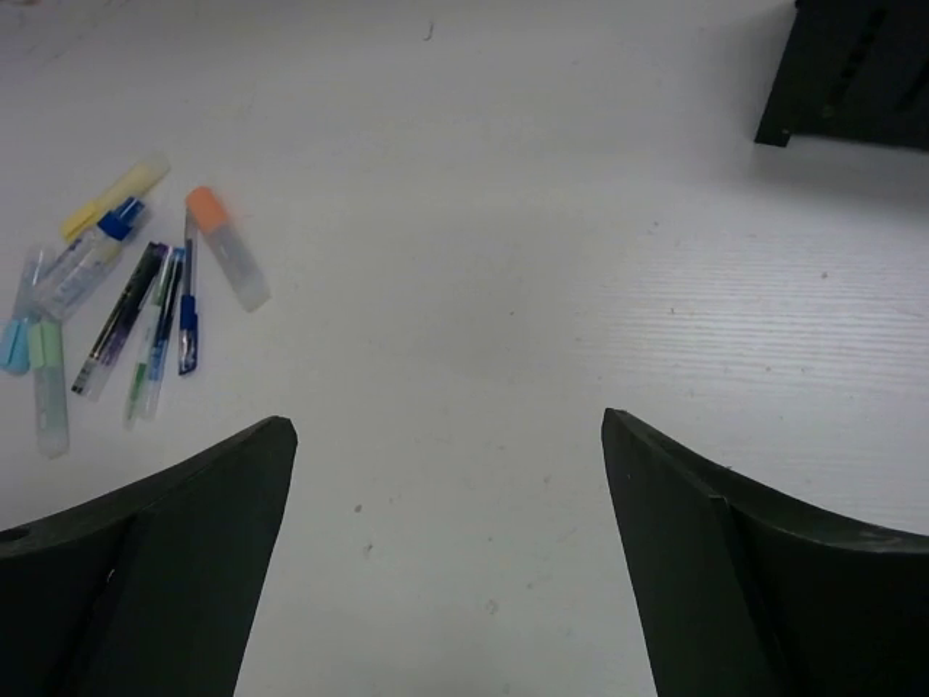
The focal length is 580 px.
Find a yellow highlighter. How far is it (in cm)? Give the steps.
Pixel: (153, 167)
Opposite edges: (64, 237), (166, 158)
Apparent size = sqrt((166 - 64)**2 + (237 - 158)**2) = 129 px
Real size ~ 11.4 cm
Distance from the camera = focal length * real size / apparent size = 580 * 11.4 / 129 = 51.3 cm
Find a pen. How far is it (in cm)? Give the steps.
Pixel: (111, 340)
Opposite edges: (84, 393), (159, 244)
Apparent size = sqrt((159 - 84)**2 + (393 - 244)**2) = 167 px
Real size ~ 13.9 cm
Distance from the camera = focal length * real size / apparent size = 580 * 13.9 / 167 = 48.3 cm
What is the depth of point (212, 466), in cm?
10.5
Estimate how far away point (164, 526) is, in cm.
8.7
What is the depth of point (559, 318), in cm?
37.3
